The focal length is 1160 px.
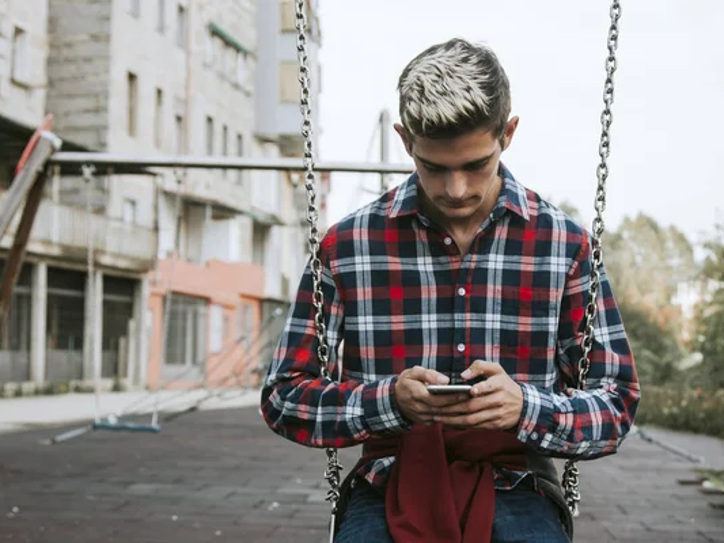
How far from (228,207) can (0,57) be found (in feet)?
43.0

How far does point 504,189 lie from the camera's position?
2.66 m

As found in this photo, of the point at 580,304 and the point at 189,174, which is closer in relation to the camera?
the point at 580,304

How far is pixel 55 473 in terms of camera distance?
9084 millimetres

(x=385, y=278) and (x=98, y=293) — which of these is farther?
(x=98, y=293)

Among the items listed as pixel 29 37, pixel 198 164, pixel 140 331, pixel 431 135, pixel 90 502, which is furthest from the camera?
pixel 140 331

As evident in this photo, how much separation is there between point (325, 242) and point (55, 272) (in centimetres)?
2551

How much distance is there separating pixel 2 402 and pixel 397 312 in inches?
800

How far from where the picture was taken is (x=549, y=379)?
2.62 metres

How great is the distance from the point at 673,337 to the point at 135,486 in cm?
2066

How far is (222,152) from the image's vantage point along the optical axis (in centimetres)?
3736

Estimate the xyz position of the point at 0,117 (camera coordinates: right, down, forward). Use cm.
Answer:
(-677, -289, 2169)

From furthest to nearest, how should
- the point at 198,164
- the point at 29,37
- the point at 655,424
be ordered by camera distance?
the point at 29,37
the point at 655,424
the point at 198,164

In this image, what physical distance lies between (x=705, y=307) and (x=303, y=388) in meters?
12.1

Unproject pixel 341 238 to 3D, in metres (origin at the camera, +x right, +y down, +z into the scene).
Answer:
(-0.05, -0.08, 2.69)

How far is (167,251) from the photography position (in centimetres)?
3382

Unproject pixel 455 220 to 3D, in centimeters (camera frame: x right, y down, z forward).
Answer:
(21, -12, 262)

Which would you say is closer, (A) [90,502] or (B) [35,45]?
(A) [90,502]

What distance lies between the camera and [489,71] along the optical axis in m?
2.39

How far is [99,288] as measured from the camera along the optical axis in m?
28.9

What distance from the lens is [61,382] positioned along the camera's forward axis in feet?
86.9

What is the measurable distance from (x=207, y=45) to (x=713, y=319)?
1041 inches

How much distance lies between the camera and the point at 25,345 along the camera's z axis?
2544 cm
